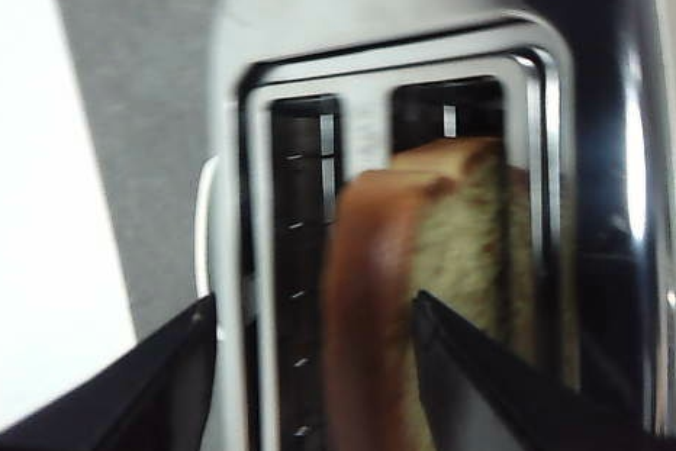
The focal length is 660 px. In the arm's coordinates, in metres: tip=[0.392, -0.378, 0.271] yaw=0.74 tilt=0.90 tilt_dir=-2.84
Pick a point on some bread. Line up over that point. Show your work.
Bread: pixel (418, 224)
Going straight down, the gripper lands at: (391, 324)
Error right in the picture: about 0.001 m
Error up in the picture: about 0.020 m
Picture right, in the arm's axes = (cos(yaw), sin(yaw)) = (cos(0.74), sin(0.74)) = (0.738, 0.674)
Picture up, in the arm's axes = (-sin(yaw), cos(yaw)) = (-0.674, 0.738)
Move = error right * picture right + error up * picture up = 0.001 * (0.738, 0.674) + 0.020 * (-0.674, 0.738) = (-0.013, 0.015) m
New position = tip + move = (0.392, -0.378) + (-0.013, 0.015) = (0.379, -0.363) m
Length of the move = sqrt((-0.013)^2 + 0.015^2) = 0.01985 m
Lined up already (within 0.02 m)? 0.01985 < 0.02, so yes
